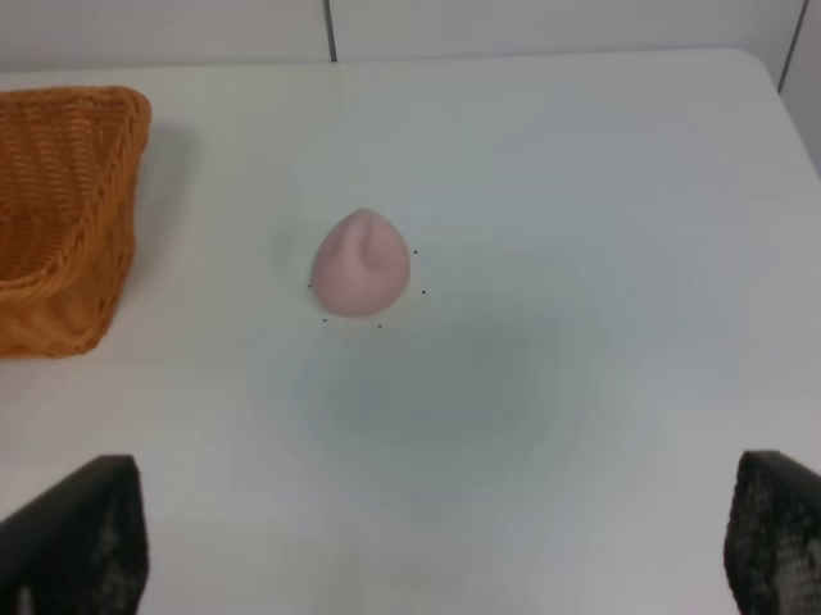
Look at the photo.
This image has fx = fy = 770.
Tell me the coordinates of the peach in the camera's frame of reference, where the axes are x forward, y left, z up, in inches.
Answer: (18.7, 1.1, 1.2)
